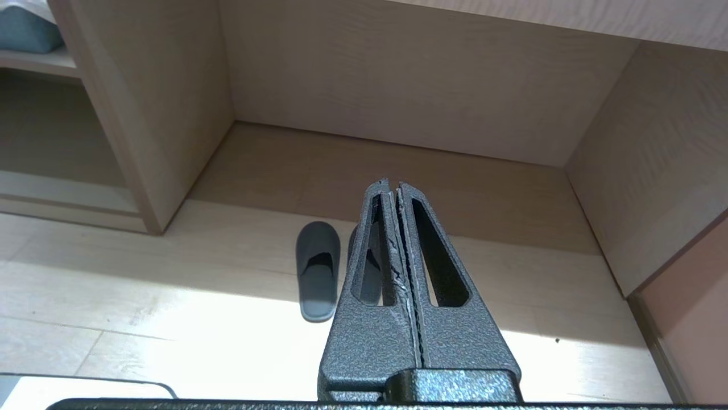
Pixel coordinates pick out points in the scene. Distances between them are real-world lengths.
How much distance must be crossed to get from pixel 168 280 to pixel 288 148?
544 mm

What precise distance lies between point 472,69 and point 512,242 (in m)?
0.510

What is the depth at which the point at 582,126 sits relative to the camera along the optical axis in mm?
1156

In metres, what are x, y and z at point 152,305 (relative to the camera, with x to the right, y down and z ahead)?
(-0.458, 0.212, 0.779)

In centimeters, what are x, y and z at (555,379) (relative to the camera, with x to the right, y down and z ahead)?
(39.3, 35.9, 75.7)

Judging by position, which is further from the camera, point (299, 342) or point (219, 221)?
point (219, 221)

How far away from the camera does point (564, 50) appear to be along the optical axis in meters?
1.009

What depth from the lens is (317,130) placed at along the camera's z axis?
1262 millimetres

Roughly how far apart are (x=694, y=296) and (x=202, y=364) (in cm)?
100.1

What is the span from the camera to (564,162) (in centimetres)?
125.5

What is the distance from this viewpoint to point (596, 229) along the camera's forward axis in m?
1.052

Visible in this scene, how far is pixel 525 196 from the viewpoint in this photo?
1.148m

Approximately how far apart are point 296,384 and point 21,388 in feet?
1.322

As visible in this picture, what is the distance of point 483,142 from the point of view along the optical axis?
123.0 cm

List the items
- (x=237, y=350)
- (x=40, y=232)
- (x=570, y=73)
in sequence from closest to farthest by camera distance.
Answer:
(x=237, y=350) < (x=40, y=232) < (x=570, y=73)

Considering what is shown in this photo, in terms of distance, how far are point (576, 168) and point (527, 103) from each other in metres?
0.275

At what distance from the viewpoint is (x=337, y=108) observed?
119.6 cm

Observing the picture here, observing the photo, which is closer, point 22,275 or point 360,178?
point 22,275

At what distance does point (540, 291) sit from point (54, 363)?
3.410ft

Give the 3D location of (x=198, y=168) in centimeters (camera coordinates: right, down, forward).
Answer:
(-47.9, -10.6, 104.2)

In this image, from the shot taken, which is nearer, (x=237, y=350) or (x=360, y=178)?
(x=237, y=350)

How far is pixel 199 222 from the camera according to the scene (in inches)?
37.25

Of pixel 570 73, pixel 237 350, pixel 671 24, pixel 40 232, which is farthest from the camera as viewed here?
pixel 570 73
